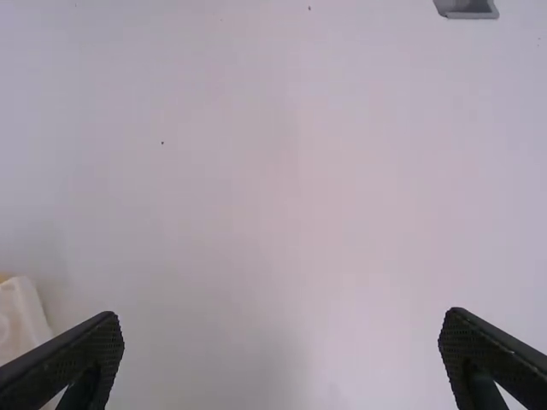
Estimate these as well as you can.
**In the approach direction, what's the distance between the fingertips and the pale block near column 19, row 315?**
3.7 cm

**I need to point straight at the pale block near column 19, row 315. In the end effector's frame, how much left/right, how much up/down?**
left 11.2 cm; down 3.1 cm

